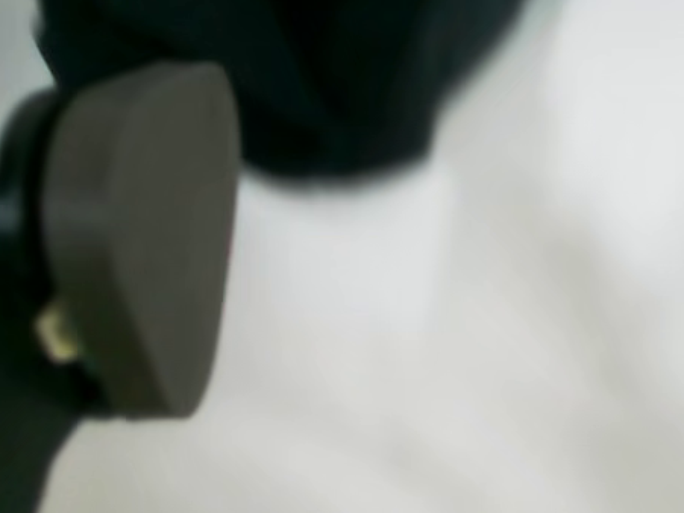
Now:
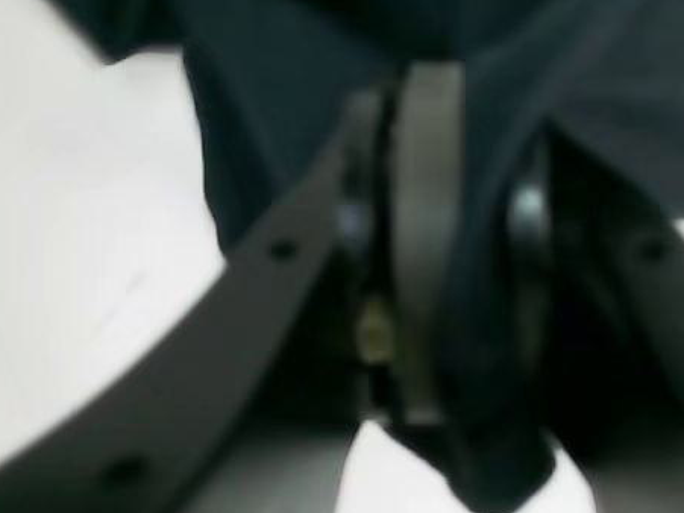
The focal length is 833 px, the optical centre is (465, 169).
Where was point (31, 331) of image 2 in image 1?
out of view
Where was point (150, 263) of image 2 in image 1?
hidden
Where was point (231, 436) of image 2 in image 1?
on the gripper
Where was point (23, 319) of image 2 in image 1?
out of view
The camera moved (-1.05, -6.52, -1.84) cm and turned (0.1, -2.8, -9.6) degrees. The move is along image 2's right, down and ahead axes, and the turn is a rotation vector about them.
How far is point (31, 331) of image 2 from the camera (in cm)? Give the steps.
Same point in image 1: out of view, so can't triangulate
Depth by eye ≈ 37.8 cm
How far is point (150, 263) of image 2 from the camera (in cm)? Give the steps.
Same point in image 1: hidden, so can't triangulate
Depth by eye ≈ 35.8 cm
